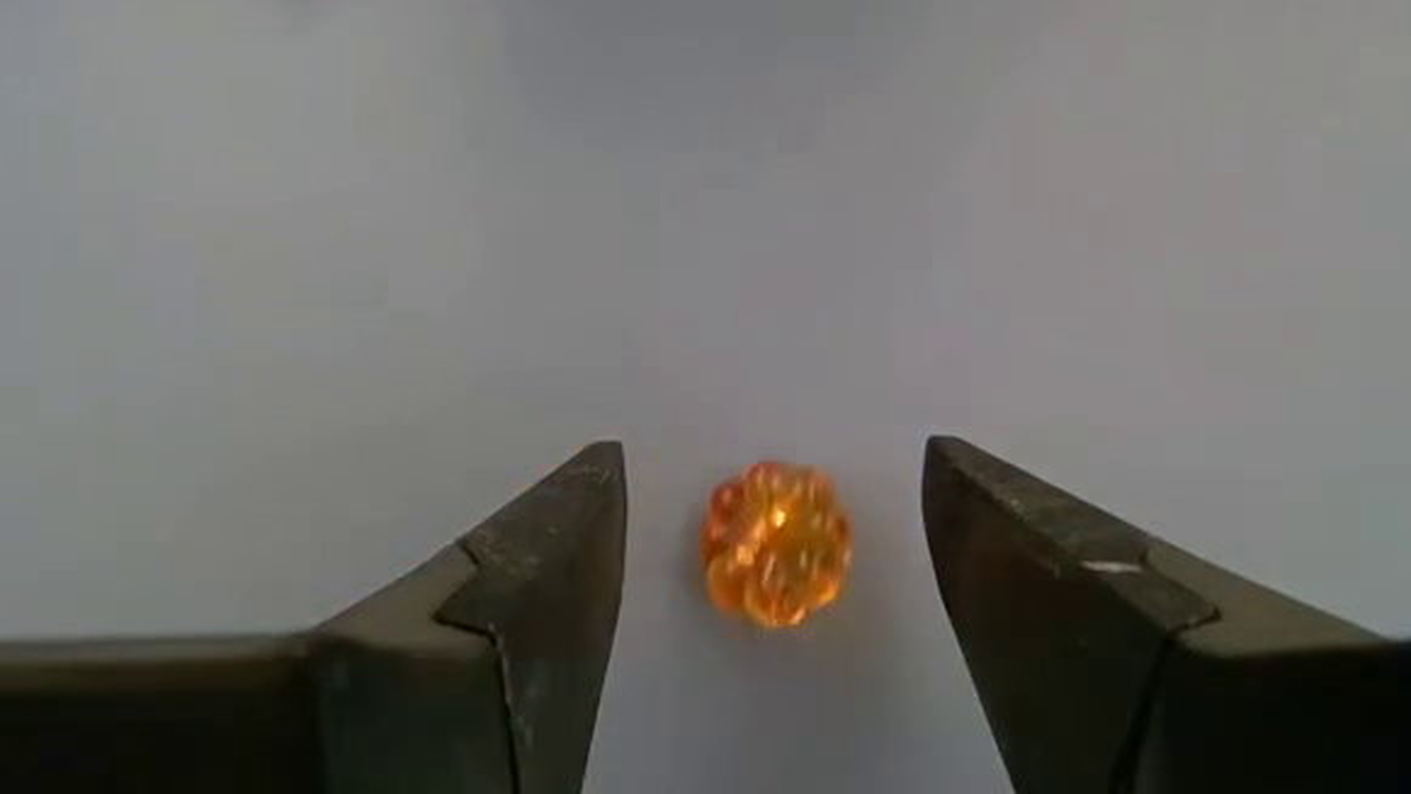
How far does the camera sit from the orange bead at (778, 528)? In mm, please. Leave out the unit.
120
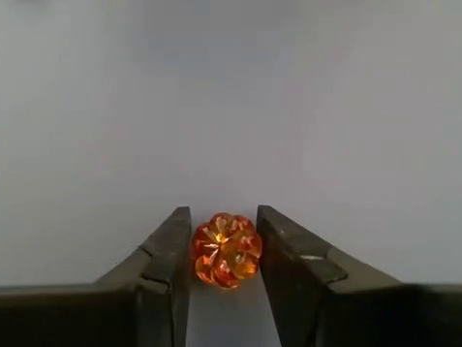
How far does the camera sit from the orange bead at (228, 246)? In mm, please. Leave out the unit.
89
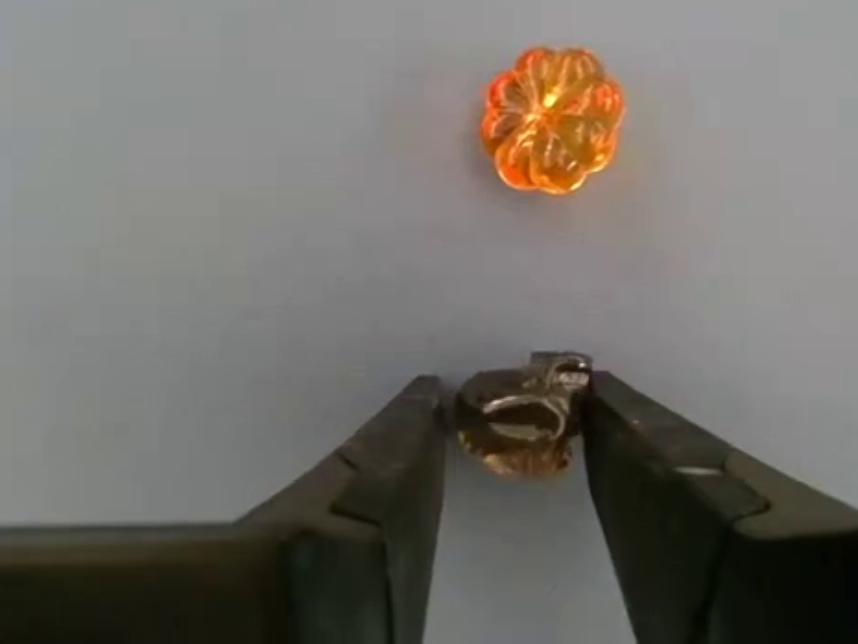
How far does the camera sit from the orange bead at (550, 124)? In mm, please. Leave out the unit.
90
